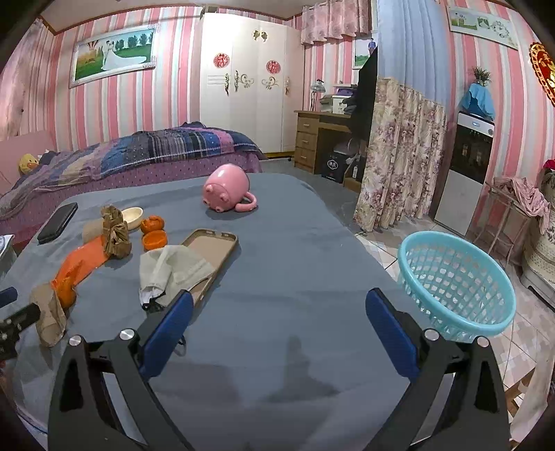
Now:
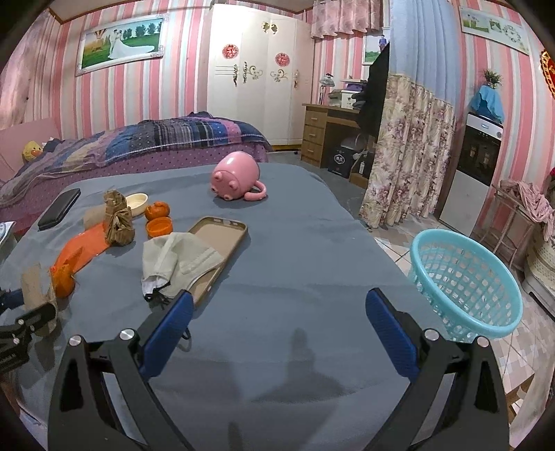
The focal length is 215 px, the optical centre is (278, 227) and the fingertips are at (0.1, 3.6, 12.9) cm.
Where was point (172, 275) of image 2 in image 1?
[166, 285]
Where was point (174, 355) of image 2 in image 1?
[172, 358]
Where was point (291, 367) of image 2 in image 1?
[288, 370]
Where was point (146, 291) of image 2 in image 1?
[143, 301]
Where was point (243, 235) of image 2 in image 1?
[233, 246]
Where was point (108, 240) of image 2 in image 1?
[106, 253]
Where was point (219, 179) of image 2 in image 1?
[210, 192]
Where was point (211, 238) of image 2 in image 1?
[203, 249]
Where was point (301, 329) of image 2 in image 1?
[296, 334]
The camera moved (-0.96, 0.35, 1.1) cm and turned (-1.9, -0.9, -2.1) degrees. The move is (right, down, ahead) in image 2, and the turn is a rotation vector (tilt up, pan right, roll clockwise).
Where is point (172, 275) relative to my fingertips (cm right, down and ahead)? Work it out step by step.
In image 1: (166, 285)
Lens distortion: too large to triangulate
Depth: about 18.2 cm
Right of the camera: about -10.1 cm
Down from the camera: about 4.5 cm
From the fingertips = (right, down, depth) - fingertips = (-10.1, 4.5, 18.2) - (0.1, 3.6, 12.9) = (-10.2, 0.9, 5.3) cm
Between the fingers? no
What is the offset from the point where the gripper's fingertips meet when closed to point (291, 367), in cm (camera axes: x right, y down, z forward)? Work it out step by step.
In image 1: (288, 370)
Lens distortion: too large to triangulate
Depth: about 14.2 cm
Right of the camera: about 1.1 cm
Down from the camera: about 10.9 cm
From the fingertips = (right, down, depth) - fingertips = (1.1, 10.9, 14.2) - (0.1, 3.6, 12.9) = (1.0, 7.3, 1.3) cm
Between the fingers? no
